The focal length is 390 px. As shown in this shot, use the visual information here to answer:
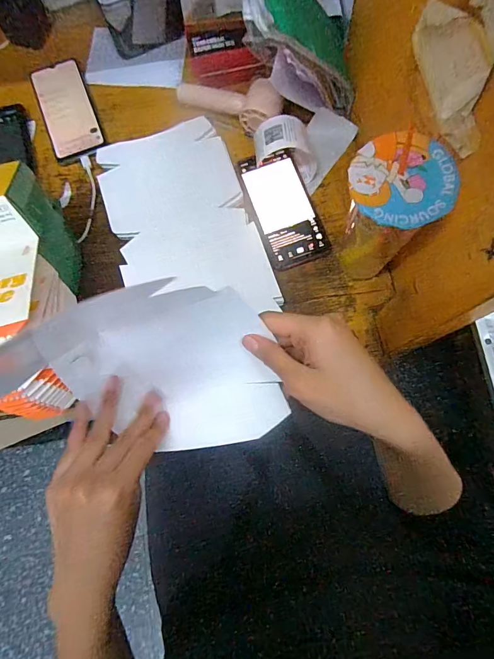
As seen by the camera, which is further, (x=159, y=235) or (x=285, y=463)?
(x=159, y=235)

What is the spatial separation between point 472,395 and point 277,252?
0.303 m

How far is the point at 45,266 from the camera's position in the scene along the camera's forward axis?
415 mm

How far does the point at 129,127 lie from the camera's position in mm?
554

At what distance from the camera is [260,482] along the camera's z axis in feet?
1.312

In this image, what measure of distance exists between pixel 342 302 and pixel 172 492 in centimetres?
29.5

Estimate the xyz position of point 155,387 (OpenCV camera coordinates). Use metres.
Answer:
(-0.084, 0.053, 0.353)

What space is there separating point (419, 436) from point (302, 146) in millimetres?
376

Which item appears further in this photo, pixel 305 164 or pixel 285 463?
pixel 305 164

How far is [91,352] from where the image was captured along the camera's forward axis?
1.039 ft

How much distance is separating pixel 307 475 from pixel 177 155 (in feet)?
1.455

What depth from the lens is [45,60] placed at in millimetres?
583

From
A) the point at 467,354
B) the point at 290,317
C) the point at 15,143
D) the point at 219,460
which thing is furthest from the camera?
the point at 15,143

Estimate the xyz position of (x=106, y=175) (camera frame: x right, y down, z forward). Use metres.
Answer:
(-0.192, -0.210, 0.527)

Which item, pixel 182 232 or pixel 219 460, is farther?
pixel 182 232

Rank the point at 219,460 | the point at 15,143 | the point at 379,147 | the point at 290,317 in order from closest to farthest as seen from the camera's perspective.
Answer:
1. the point at 290,317
2. the point at 379,147
3. the point at 219,460
4. the point at 15,143

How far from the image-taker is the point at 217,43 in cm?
51.3

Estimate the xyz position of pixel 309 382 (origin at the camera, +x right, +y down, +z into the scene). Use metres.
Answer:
(0.043, 0.036, 0.267)

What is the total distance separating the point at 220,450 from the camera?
0.401 meters

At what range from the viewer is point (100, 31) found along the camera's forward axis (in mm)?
581

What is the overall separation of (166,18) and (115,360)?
20.42 inches

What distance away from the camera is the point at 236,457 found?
1.323 ft

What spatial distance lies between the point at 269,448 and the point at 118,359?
185 mm
